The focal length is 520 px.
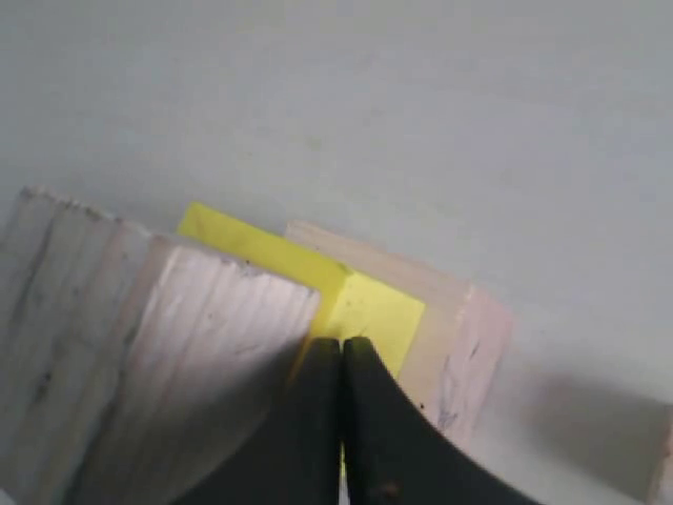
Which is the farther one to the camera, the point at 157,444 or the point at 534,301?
the point at 534,301

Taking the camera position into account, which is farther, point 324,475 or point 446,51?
point 446,51

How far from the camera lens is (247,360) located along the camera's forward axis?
10.6 centimetres

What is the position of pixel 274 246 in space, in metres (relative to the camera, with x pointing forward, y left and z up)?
(0.134, 0.015, -0.004)

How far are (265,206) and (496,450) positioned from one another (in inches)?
7.27

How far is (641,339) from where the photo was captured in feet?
0.68

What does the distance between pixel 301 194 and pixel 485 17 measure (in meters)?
0.14

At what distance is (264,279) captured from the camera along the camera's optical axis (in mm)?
104

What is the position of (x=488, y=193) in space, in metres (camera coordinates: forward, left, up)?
(0.254, -0.075, 0.019)

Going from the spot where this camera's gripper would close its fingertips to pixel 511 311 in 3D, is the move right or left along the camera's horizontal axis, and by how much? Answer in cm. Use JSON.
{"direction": "right", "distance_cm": 7.6}

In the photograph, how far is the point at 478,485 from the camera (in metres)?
0.06

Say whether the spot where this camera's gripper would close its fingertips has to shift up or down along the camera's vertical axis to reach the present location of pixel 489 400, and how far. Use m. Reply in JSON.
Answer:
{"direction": "down", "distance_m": 0.040}

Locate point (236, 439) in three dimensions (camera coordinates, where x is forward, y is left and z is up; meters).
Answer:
(0.110, 0.021, -0.043)

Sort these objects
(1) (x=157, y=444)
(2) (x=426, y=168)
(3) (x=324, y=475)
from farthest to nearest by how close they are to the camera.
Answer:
1. (2) (x=426, y=168)
2. (1) (x=157, y=444)
3. (3) (x=324, y=475)

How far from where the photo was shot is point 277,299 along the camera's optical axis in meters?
0.11

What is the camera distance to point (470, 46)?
280 millimetres

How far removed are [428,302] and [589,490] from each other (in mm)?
108

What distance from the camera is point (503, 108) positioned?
262 millimetres

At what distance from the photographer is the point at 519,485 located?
0.21 m

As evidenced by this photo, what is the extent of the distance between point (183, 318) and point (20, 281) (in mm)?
36

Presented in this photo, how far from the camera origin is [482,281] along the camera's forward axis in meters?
0.24

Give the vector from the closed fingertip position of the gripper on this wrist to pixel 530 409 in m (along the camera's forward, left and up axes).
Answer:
(0.101, -0.081, -0.041)

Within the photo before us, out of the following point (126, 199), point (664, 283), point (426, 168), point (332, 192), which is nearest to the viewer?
point (664, 283)

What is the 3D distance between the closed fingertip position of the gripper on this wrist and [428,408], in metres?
0.06

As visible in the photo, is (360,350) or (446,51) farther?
(446,51)

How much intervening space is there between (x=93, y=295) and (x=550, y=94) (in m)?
0.23

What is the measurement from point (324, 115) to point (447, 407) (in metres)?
0.19
